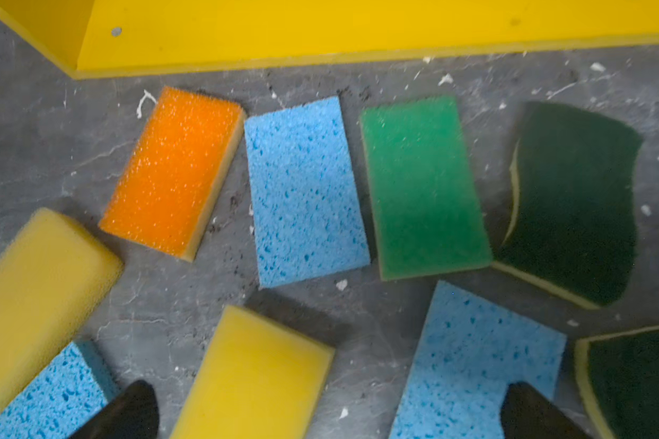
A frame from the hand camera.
Taking the light blue sponge at pixel 308,222 as the fixed target, in which direction, right or left, must the thick yellow foam sponge at pixel 19,317 travel within the frame? Answer: Right
Across the image, toward the thick yellow foam sponge at pixel 19,317, which way does the orange sponge at pixel 170,183 need to go? Left or right? Answer: Left
To get the orange sponge at pixel 170,183 to the thick yellow foam sponge at pixel 19,317, which way does it have to go in the frame: down or up? Answer: Down
To place the thick yellow foam sponge at pixel 19,317 at the light blue sponge at pixel 308,222, would a person move it down or up in the picture? Answer: Up
Would a 300 millimeters advance of the gripper push its fingertips past the spot where they're even with the light blue sponge at pixel 308,222? (Y/N) Answer: Y
